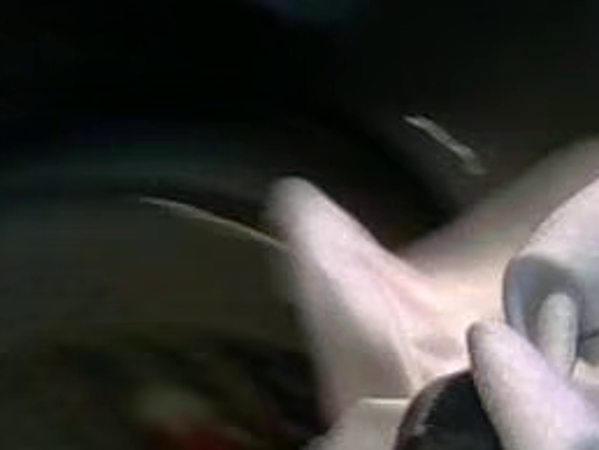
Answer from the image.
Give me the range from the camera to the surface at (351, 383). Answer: 0.120 m
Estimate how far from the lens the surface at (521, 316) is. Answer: 0.090 m
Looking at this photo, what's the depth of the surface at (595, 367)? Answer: 0.086 m
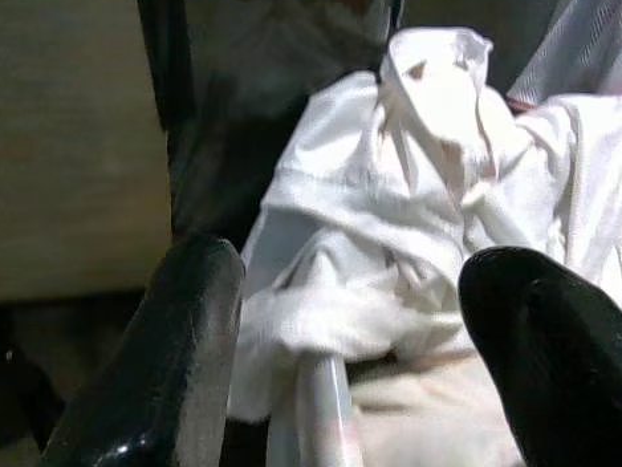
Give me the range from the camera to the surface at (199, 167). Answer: 0.283 m
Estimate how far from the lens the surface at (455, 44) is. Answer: 0.311 m
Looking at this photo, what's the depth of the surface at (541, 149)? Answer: 0.307 m
